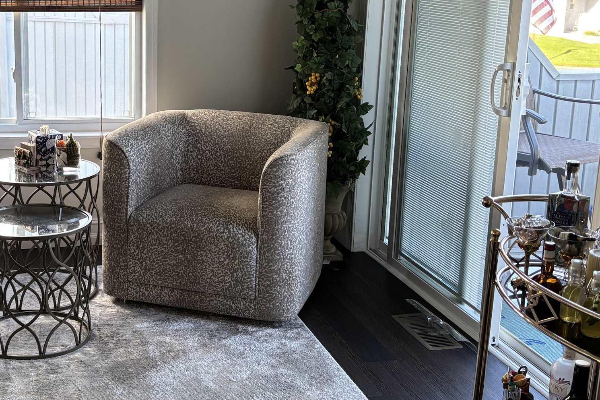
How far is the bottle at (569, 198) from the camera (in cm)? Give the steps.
Edge pixels: (572, 160), (565, 228)
True span ≈ 17.3 cm
Span in pixels = √((572 − 565)² + (228 − 160)²) = 68 px
Focal length ≈ 930 px
Depth = focal length × true span ÷ span in pixels = 930 × 17.3 ÷ 68 = 236.6 cm
